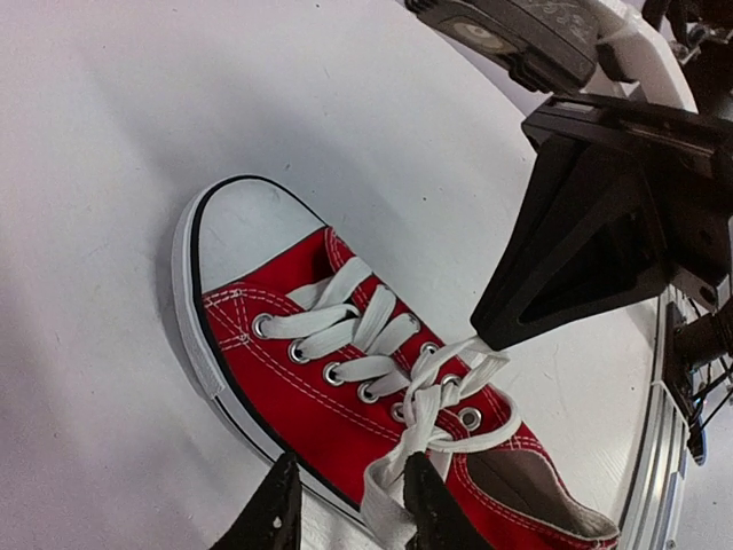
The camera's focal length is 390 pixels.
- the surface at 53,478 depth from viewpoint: 10.3 cm.
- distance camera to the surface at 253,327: 14.1 cm.
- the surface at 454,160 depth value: 35.6 cm.
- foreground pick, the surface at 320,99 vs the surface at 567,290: The surface at 567,290.
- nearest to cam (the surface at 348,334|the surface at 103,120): The surface at 348,334.
